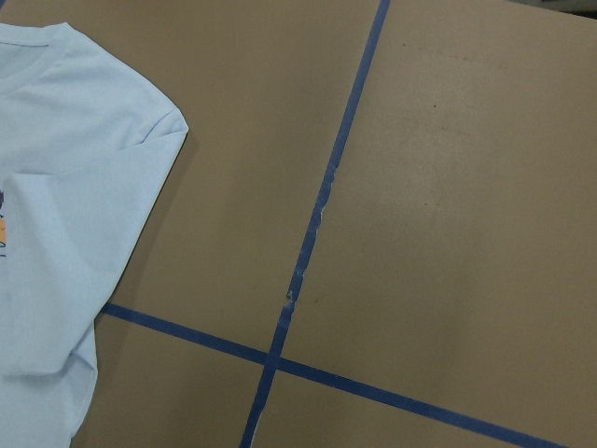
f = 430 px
How far is the point at x=220, y=245 from me, looking through this camera? 38.3 centimeters
Is the point at x=211, y=189 less than 90 centimeters from the camera? Reply YES or NO. YES
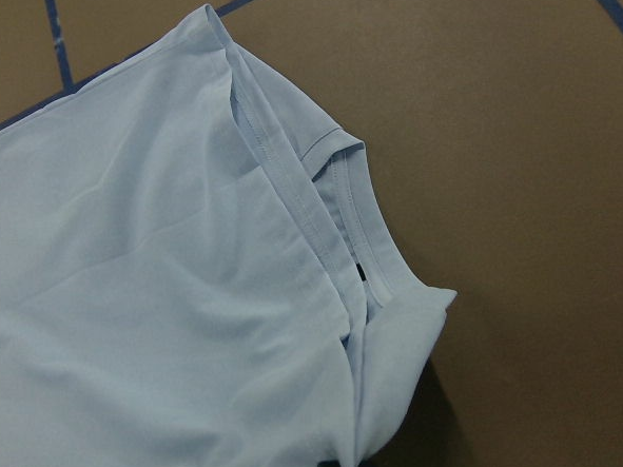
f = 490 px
How far is the point at x=194, y=247 from me, looking through this camera? 34.3 centimeters
Is the point at x=452, y=206 less than 20 centimeters from the camera? Reply YES or NO. NO
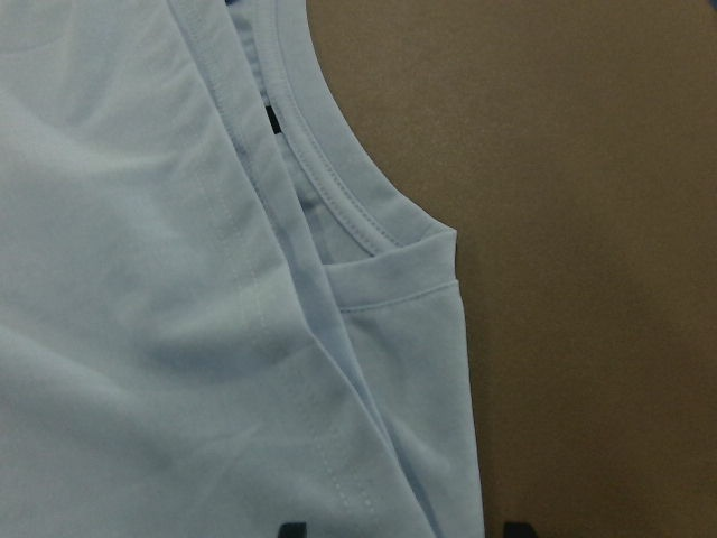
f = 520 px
How far is the point at x=494, y=66 from me, looking through this camera? 20.9 centimeters
Is the point at x=499, y=61 less than 9 centimeters from the camera? Reply YES or NO. NO
